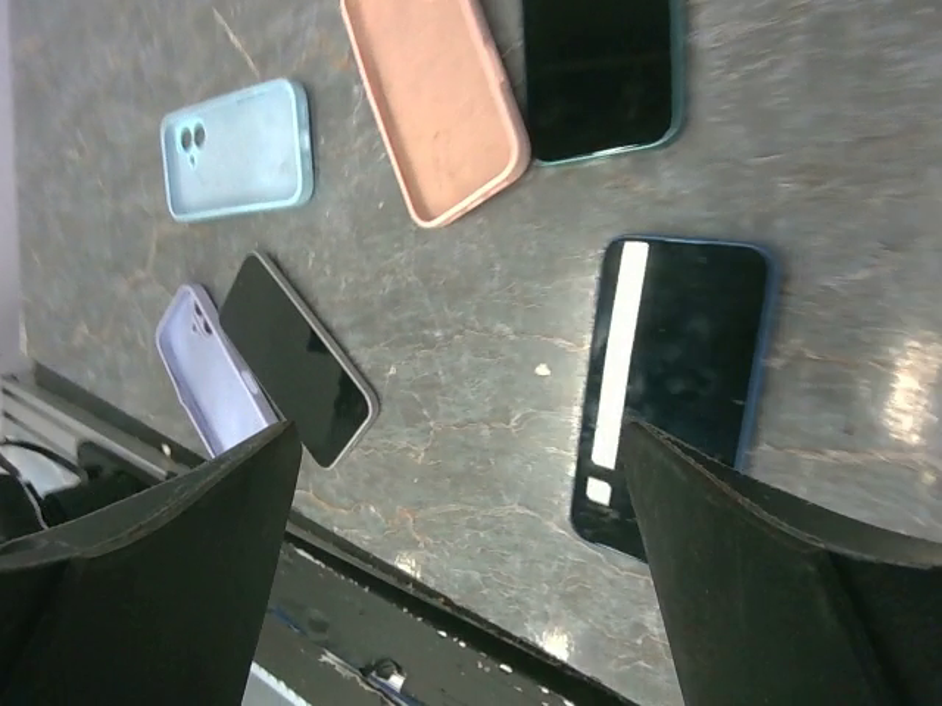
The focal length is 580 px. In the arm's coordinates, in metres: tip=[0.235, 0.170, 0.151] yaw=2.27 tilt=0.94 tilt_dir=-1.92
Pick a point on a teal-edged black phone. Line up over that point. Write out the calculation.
Teal-edged black phone: pixel (607, 59)
Going straight down, the gripper lands at: (628, 378)
Error right in the image ≈ -0.010 m
Error up in the image ≈ 0.139 m
Image right, in the arm's axes = (cos(yaw), sin(yaw)) = (cos(2.27), sin(2.27)) = (-0.644, 0.765)
Image up, in the arm's axes = (-sin(yaw), cos(yaw)) = (-0.765, -0.644)
Move = error right * image right + error up * image up = -0.010 * (-0.644, 0.765) + 0.139 * (-0.765, -0.644) = (-0.100, -0.097) m
Target = tip + move = (0.235, 0.170) + (-0.100, -0.097) = (0.135, 0.073) m
Distance to move = sqrt((-0.100)^2 + (-0.097)^2) = 0.139 m
Already lined up (within 0.02 m)? 0.139 >= 0.02, so no
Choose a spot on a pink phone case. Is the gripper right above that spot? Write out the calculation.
Pink phone case: pixel (439, 94)
Going straight down, the gripper lands at: (628, 378)
Error right in the image ≈ -0.103 m
Error up in the image ≈ 0.143 m
Image right, in the arm's axes = (cos(yaw), sin(yaw)) = (cos(2.27), sin(2.27)) = (-0.644, 0.765)
Image up, in the arm's axes = (-sin(yaw), cos(yaw)) = (-0.765, -0.644)
Move = error right * image right + error up * image up = -0.103 * (-0.644, 0.765) + 0.143 * (-0.765, -0.644) = (-0.043, -0.171) m
Target = tip + move = (0.235, 0.170) + (-0.043, -0.171) = (0.192, -0.001) m
Distance to move = sqrt((-0.043)^2 + (-0.171)^2) = 0.176 m
Lined up (within 0.02 m)? 0.176 >= 0.02, so no
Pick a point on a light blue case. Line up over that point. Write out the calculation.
Light blue case: pixel (237, 147)
Going straight down, the gripper lands at: (628, 378)
Error right in the image ≈ -0.278 m
Error up in the image ≈ 0.143 m
Image right, in the arm's axes = (cos(yaw), sin(yaw)) = (cos(2.27), sin(2.27)) = (-0.644, 0.765)
Image up, in the arm's axes = (-sin(yaw), cos(yaw)) = (-0.765, -0.644)
Move = error right * image right + error up * image up = -0.278 * (-0.644, 0.765) + 0.143 * (-0.765, -0.644) = (0.070, -0.305) m
Target = tip + move = (0.235, 0.170) + (0.070, -0.305) = (0.305, -0.135) m
Distance to move = sqrt(0.070^2 + (-0.305)^2) = 0.313 m
Already lined up (within 0.02 m)? 0.313 >= 0.02, so no
